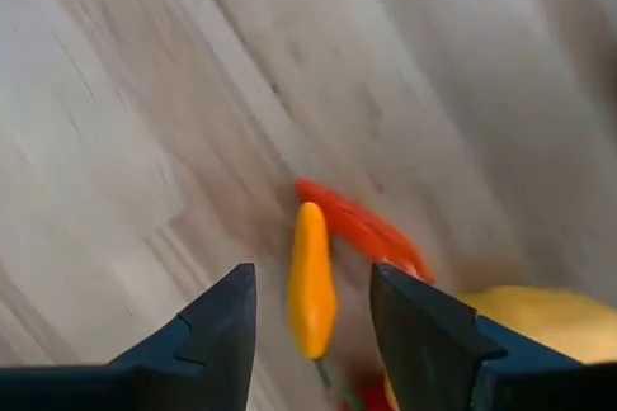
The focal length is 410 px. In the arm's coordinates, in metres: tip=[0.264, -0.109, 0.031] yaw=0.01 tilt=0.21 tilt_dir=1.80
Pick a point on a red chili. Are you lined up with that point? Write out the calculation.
Red chili: at (364, 232)
Going straight down, the gripper lands at: (318, 251)
Offset right in the picture: about 0.016 m
Offset up in the picture: about 0.006 m
Picture right, in the arm's axes = (cos(yaw), sin(yaw)) = (cos(0.01), sin(0.01)) = (1.000, 0.010)
Picture up, in the arm's axes = (-sin(yaw), cos(yaw)) = (-0.010, 1.000)
Move = offset right * picture right + offset up * picture up = 0.016 * (1.000, 0.010) + 0.006 * (-0.010, 1.000) = (0.016, 0.006) m
New position = tip + move = (0.264, -0.109) + (0.016, 0.006) = (0.280, -0.103) m
Length of the move = sqrt(0.016^2 + 0.006^2) = 0.017 m
Lined up (within 0.02 m)? 0.017 < 0.02, so yes
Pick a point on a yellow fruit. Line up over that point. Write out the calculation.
Yellow fruit: at (540, 324)
Going straight down, the gripper lands at: (318, 251)
Offset right in the picture: about 0.061 m
Offset up in the picture: about -0.014 m
Picture right, in the arm's axes = (cos(yaw), sin(yaw)) = (cos(0.01), sin(0.01)) = (1.000, 0.010)
Picture up, in the arm's axes = (-sin(yaw), cos(yaw)) = (-0.010, 1.000)
Move = offset right * picture right + offset up * picture up = 0.061 * (1.000, 0.010) + (-0.014) * (-0.010, 1.000) = (0.061, -0.013) m
New position = tip + move = (0.264, -0.109) + (0.061, -0.013) = (0.325, -0.122) m
Length of the move = sqrt(0.061^2 + (-0.013)^2) = 0.062 m
Lined up before moving (within 0.02 m)? 0.062 >= 0.02, so no
